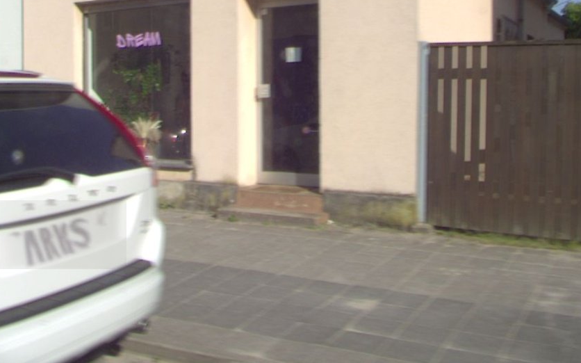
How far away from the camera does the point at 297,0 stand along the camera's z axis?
24.9 ft

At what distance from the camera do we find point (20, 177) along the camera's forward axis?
8.48 feet

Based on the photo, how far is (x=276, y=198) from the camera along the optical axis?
744 cm

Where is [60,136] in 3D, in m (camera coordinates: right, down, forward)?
(-1.00, -0.18, 2.88)

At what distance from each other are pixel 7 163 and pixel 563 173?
16.4 feet

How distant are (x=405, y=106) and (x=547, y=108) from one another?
4.18ft

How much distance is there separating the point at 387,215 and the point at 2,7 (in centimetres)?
617

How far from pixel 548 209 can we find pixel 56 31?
20.7ft

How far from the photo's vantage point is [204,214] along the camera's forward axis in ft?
25.5

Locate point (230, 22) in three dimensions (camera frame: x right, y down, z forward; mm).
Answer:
(-680, -1715, 7538)

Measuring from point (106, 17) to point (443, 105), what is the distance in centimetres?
580

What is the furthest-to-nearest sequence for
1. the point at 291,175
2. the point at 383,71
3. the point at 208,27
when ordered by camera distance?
the point at 291,175 → the point at 208,27 → the point at 383,71

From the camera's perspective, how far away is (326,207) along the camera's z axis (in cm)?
721

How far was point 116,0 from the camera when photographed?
838 cm

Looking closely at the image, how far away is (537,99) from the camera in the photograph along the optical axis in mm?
6233

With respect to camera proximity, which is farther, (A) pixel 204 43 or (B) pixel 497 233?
(A) pixel 204 43

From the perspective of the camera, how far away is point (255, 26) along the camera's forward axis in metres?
7.84

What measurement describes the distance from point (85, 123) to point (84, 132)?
12 cm

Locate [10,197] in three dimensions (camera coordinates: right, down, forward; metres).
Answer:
(-1.06, 0.06, 2.52)

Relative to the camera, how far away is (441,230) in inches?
269

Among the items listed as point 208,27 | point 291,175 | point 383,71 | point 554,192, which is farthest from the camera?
point 291,175

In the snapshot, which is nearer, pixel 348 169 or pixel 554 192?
pixel 554 192

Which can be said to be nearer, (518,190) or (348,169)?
(518,190)
